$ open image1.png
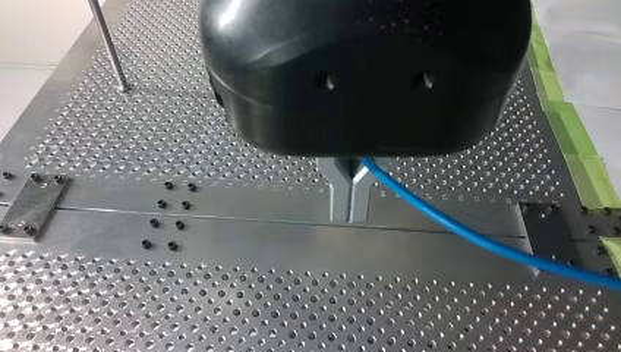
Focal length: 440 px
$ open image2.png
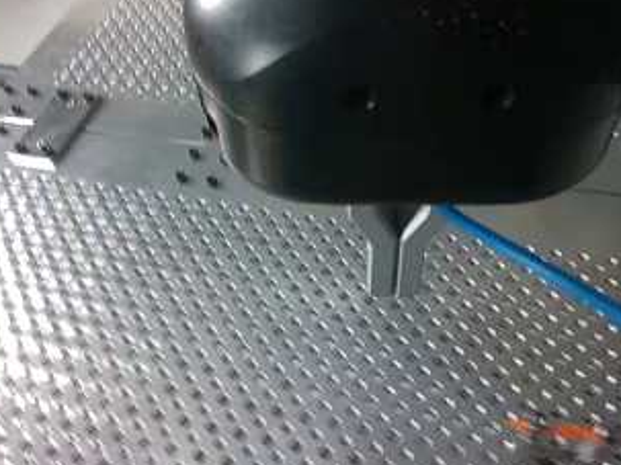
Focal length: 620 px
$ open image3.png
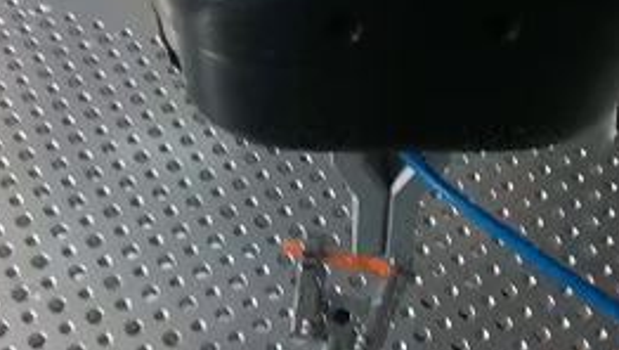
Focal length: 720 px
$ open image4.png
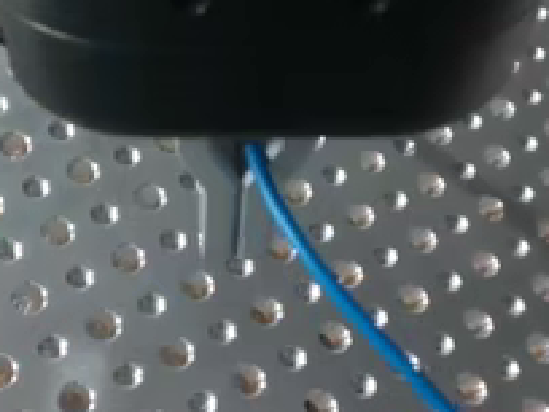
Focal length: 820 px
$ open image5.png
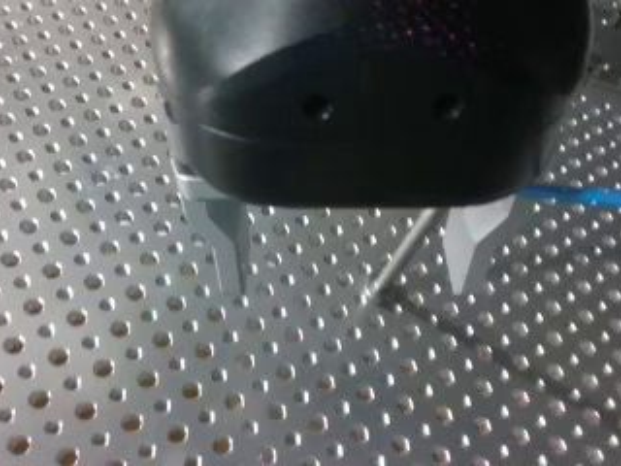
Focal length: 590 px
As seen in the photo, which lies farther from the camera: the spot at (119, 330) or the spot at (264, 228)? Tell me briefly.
The spot at (264, 228), by depth.
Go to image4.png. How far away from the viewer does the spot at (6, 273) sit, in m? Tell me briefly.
The spot at (6, 273) sits about 0.203 m away.
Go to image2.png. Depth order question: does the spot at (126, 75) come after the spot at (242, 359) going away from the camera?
Yes
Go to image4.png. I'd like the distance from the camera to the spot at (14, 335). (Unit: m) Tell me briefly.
Depth: 0.197 m.
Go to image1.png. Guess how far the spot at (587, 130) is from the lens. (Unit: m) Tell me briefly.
0.663 m from the camera.
